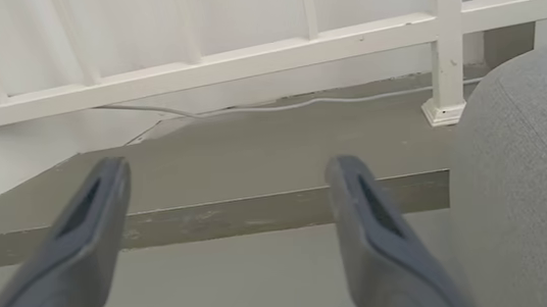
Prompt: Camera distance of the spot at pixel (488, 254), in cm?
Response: Somewhere near 44.4 cm.

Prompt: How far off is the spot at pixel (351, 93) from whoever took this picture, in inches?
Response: Looks like 40.0 in.

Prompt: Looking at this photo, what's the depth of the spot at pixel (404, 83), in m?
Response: Roughly 1.000 m from the viewpoint.

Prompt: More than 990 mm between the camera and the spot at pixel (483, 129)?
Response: Nope

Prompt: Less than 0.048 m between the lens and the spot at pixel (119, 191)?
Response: Nope

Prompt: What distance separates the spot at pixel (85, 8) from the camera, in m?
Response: I'd estimate 0.964 m.

